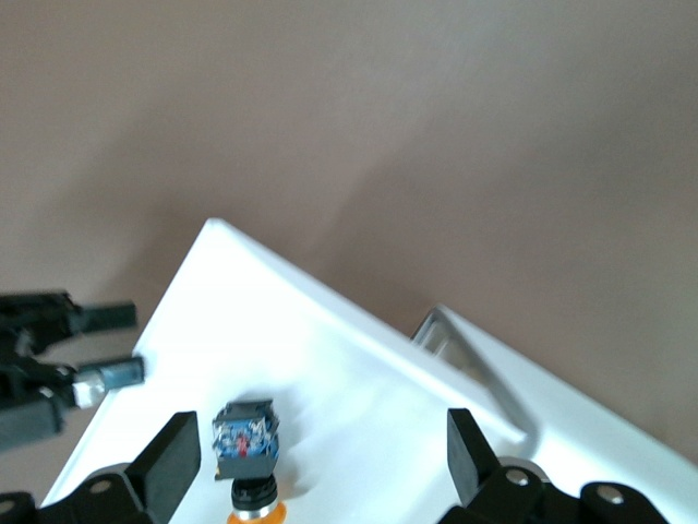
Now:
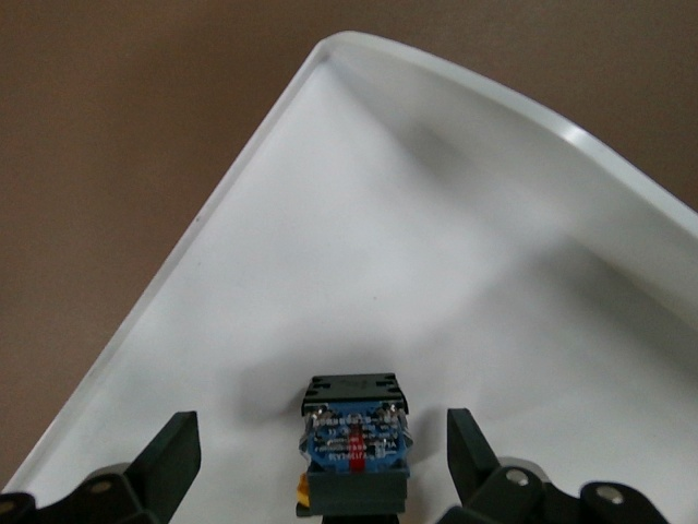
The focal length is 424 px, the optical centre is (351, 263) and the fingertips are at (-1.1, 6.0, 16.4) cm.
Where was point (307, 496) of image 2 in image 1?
[219, 470]
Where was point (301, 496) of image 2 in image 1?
[217, 470]
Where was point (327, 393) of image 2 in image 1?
[227, 415]
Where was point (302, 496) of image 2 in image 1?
[217, 470]
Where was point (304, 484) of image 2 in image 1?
[218, 463]
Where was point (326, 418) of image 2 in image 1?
[225, 429]
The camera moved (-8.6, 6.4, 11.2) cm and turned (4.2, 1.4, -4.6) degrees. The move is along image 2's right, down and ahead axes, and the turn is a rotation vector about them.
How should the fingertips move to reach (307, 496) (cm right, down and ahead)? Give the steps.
Same point in image 1: (219, 470)
Lens distortion: small
Without the rotation = (219, 470) rotated by (-4.2, -1.4, 4.6) degrees = (184, 500)
Shift in x = 184 - 307 = -123 px
Pixels from centre = 184 - 351 = -167 px
Depth = (focal length * move right - pixels from centre * move ahead) / shift = (424 * (-8.6) - (-167) * 11.2) / (-123) = (-3646.4 - (-1870.4)) / (-123) = -1776 / (-123) = 14.4 cm
Right of the camera = (x - centre x) * depth / focal length = (307 - 351) * 14.4 / 424 = -1.5 cm
Down from the camera = (y - centre y) * depth / focal length = (496 - 263) * 14.4 / 424 = 7.9 cm
From the fingertips = (right, down, depth) - fingertips = (-1.5, 7.9, 14.4) - (-1.1, 6.0, 16.4) = (-0.4, 1.9, -2.0) cm
If I closed now, would that point be between the fingertips? no
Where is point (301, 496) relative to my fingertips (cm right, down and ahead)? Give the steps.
Same point in image 1: (217, 470)
Lens distortion: small
Without the rotation = (217, 470) rotated by (-4.2, -1.4, 4.6) degrees = (182, 499)
Shift in x = 182 - 301 = -119 px
Pixels from centre = 182 - 351 = -169 px
Depth = (focal length * move right - pixels from centre * move ahead) / shift = (424 * (-8.6) - (-169) * 11.2) / (-119) = (-3646.4 - (-1892.8)) / (-119) = -1753.6 / (-119) = 14.7 cm
Right of the camera = (x - centre x) * depth / focal length = (301 - 351) * 14.7 / 424 = -1.7 cm
Down from the camera = (y - centre y) * depth / focal length = (496 - 263) * 14.7 / 424 = 8.1 cm
From the fingertips = (right, down, depth) - fingertips = (-1.7, 8.1, 14.7) - (-1.1, 6.0, 16.4) = (-0.6, 2.1, -1.7) cm
If I closed now, would that point be between the fingertips? no
